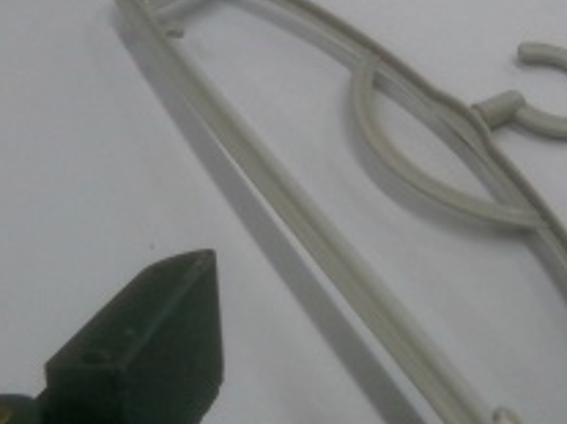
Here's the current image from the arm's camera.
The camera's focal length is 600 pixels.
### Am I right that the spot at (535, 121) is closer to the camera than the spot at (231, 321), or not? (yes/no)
No.

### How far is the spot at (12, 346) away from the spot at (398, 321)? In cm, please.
13.2cm.

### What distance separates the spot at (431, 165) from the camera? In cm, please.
25.4cm.

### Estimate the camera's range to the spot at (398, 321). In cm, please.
20.6cm.

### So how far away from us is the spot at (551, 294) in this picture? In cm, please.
21.1cm.

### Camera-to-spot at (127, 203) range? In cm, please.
24.9cm.

